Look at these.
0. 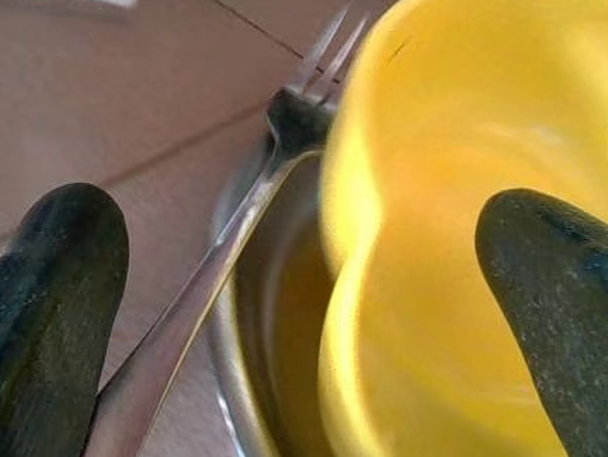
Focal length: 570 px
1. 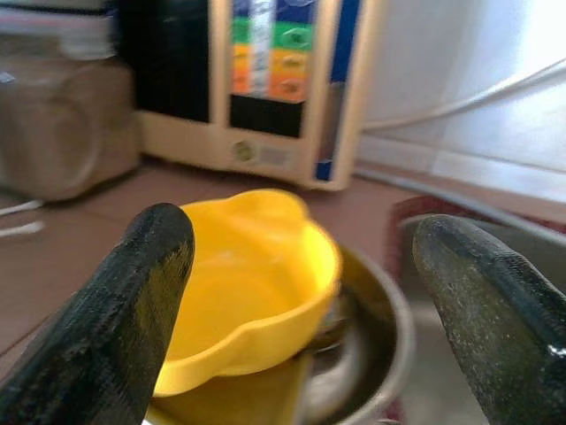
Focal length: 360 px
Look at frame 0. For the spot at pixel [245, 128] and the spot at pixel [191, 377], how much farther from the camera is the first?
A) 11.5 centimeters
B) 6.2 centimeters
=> B
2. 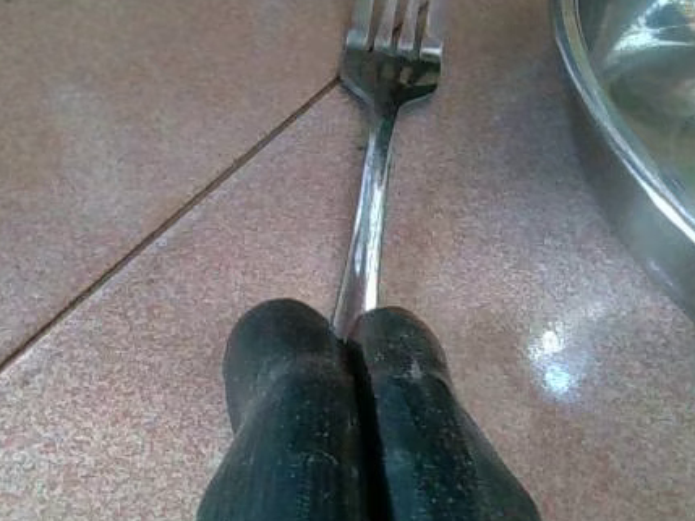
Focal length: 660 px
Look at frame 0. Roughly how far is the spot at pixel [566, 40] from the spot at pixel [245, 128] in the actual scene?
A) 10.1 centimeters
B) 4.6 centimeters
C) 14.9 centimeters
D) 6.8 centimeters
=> A
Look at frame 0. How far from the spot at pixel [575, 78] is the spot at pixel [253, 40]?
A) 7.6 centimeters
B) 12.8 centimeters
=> B
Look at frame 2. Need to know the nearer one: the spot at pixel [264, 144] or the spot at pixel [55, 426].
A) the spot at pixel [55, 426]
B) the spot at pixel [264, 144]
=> A
